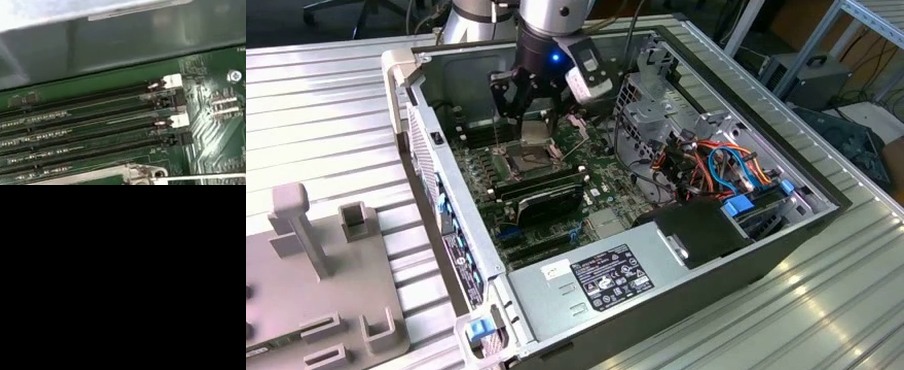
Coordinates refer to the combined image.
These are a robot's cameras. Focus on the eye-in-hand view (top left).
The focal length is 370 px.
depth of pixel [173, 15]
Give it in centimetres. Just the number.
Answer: 12.7
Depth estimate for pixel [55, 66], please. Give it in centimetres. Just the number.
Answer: 17.0
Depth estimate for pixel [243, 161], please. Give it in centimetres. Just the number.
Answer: 22.1
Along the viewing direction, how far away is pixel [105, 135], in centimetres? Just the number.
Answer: 20.8
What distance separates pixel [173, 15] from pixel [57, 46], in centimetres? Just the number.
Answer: 4.0
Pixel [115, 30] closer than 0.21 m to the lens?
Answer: Yes.
